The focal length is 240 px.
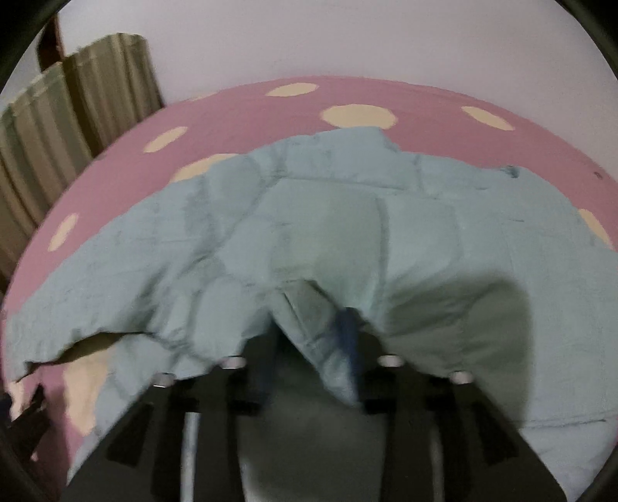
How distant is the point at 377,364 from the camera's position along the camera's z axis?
0.231 feet

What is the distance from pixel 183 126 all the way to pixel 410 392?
53.7 cm

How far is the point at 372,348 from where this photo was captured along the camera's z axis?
3.14 inches

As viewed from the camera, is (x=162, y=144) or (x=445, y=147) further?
(x=162, y=144)

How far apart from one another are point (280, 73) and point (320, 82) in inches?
6.47

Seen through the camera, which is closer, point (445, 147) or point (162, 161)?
point (445, 147)

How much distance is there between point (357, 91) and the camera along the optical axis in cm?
37.3

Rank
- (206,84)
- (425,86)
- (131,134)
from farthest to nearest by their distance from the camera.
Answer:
(206,84) → (131,134) → (425,86)

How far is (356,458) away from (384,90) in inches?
21.17

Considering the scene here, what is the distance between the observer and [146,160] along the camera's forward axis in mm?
303

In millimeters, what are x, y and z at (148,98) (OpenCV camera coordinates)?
(-646, -625, 583)

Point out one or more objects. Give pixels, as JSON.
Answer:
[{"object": "light blue quilted puffer jacket", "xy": [348, 232]}, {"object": "plain pale wall", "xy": [348, 39]}]

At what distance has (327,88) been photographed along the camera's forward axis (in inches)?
15.59

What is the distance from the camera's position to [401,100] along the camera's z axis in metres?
0.332

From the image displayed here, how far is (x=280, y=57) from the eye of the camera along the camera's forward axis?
1.501 feet

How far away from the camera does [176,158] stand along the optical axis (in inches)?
11.00

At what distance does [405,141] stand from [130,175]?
0.413 meters

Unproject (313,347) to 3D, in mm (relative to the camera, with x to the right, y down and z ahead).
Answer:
(0, 39, 97)
